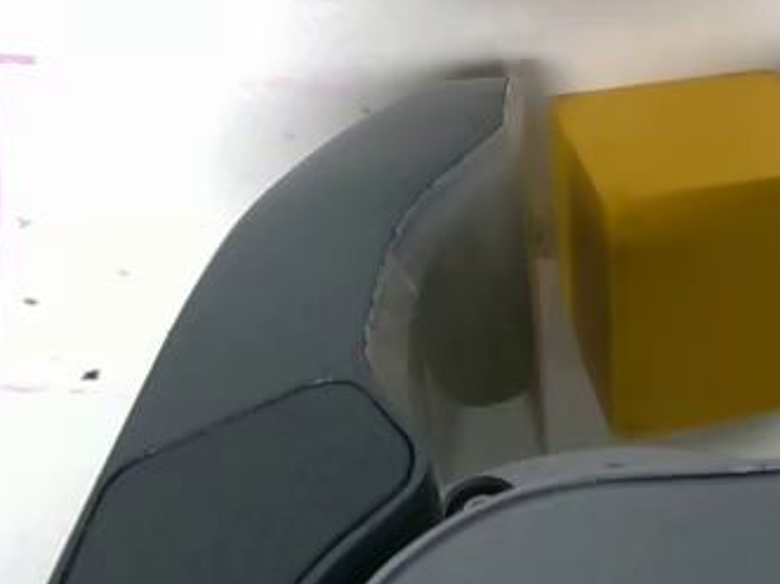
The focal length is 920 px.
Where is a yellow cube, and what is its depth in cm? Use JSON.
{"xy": [719, 241], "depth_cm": 11.9}
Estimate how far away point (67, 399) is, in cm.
16.2
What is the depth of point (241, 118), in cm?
14.5
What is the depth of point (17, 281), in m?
0.151
